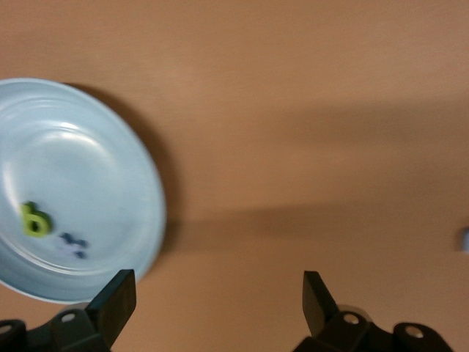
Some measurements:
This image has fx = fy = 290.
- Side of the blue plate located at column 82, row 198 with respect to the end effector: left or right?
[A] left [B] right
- [A]
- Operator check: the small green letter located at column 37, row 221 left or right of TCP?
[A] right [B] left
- [B]
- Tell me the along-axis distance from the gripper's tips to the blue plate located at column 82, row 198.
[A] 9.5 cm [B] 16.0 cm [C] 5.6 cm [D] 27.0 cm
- [A]
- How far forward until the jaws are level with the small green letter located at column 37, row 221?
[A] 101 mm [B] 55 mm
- [A]
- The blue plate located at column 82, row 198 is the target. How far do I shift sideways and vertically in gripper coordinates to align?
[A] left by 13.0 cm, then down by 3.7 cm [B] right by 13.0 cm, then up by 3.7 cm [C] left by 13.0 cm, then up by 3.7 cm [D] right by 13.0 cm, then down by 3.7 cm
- [C]
